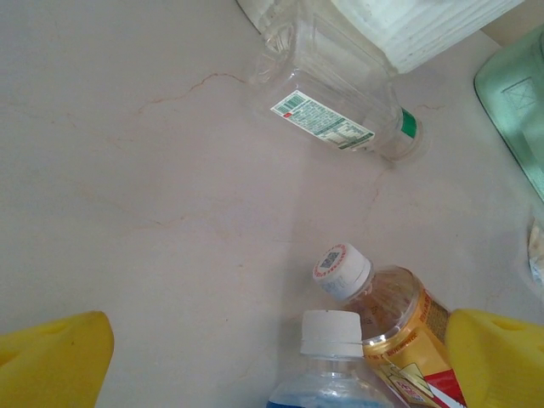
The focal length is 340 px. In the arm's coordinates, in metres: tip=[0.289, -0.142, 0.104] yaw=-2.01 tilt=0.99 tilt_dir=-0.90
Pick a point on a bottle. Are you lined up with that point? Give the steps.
Bottle: at (329, 384)
Going straight down, the gripper lands at: (177, 334)
Gap right in the picture ≈ 0.059 m
Gap up in the picture ≈ -0.022 m
Picture right, in the arm's axes = (cos(yaw), sin(yaw)) = (cos(-2.01), sin(-2.01)) = (-0.425, -0.905)
Picture up, in the arm's axes = (-sin(yaw), cos(yaw)) = (0.905, -0.425)
Move = gap right × picture right + gap up × picture up = 0.059 × (-0.425, -0.905) + (-0.022) × (0.905, -0.425) = (-0.045, -0.044) m
Target = tip + move = (0.289, -0.142) + (-0.045, -0.044) = (0.244, -0.186) m
Distance to move = √((-0.045)² + (-0.044)²) = 0.063 m
Lined up (within 0.02 m)? 0.063 ≥ 0.02, so no
